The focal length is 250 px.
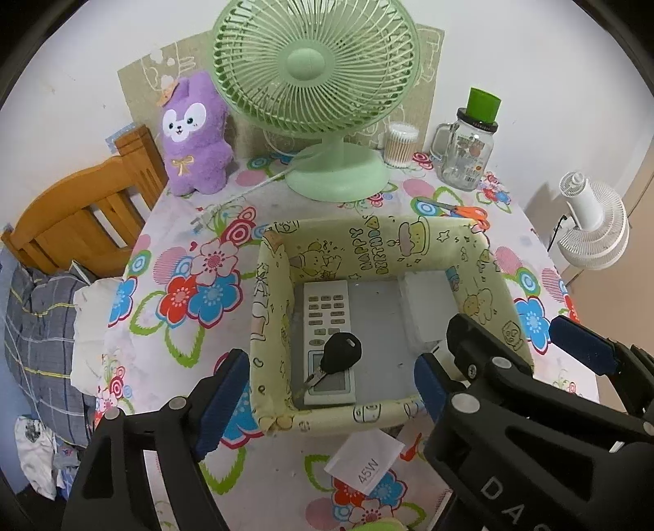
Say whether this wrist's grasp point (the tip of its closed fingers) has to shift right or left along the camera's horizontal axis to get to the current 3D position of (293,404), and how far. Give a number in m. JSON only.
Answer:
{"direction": "left", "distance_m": 0.030}

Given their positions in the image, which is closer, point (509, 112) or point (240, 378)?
point (240, 378)

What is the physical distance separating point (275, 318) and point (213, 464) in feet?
0.546

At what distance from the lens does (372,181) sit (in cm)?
36.8

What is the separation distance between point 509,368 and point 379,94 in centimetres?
25.7

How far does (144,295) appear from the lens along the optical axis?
0.278m

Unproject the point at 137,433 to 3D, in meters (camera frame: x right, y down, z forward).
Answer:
(-0.065, 0.050, 0.055)

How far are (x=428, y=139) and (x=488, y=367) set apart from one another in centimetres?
53.1

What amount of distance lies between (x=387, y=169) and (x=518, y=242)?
0.260 m

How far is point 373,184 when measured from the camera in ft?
1.207

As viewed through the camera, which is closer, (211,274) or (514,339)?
(514,339)

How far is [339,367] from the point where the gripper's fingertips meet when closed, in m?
0.082

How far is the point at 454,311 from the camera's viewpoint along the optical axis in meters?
0.225

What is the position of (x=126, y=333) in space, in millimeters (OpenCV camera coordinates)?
(-269, 64, 248)

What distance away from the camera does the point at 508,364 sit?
0.064 meters

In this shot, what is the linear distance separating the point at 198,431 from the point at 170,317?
253 mm

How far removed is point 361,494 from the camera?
169 millimetres

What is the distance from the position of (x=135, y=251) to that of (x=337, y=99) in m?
0.372

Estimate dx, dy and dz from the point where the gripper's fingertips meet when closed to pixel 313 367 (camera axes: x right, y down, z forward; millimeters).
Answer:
(-14, 36, 78)

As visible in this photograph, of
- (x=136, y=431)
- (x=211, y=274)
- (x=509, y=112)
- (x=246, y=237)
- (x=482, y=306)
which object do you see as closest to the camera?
(x=136, y=431)

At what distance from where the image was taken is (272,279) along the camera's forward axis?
190 millimetres

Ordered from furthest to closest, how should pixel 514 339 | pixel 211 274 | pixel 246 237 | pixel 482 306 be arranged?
1. pixel 246 237
2. pixel 211 274
3. pixel 482 306
4. pixel 514 339

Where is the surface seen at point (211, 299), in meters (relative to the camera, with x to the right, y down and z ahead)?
(-0.141, 0.016, 0.276)

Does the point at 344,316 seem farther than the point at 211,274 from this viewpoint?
No

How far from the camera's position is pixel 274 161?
0.430 m

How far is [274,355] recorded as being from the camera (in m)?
0.164

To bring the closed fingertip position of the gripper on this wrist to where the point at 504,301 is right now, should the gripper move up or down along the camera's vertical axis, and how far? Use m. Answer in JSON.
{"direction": "up", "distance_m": 0.022}
